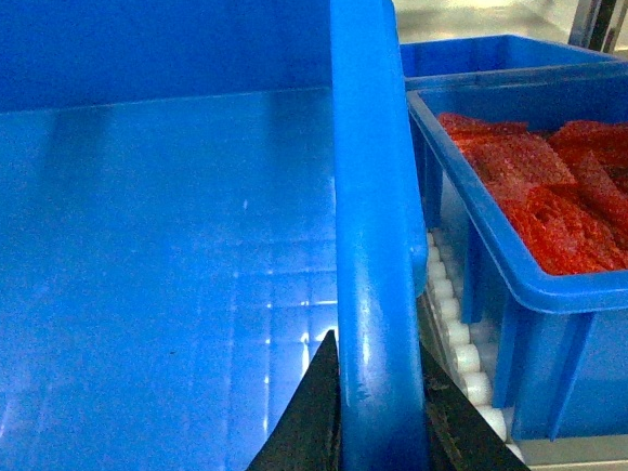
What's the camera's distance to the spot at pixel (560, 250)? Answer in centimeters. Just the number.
41.1
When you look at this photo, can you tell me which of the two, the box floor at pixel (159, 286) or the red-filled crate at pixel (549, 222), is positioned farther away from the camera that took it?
red-filled crate
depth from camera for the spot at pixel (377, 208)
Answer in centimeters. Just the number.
9.3
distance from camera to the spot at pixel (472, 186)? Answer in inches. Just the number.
14.2
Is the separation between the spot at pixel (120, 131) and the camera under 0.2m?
nope
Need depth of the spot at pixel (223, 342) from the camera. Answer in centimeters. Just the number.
24.5
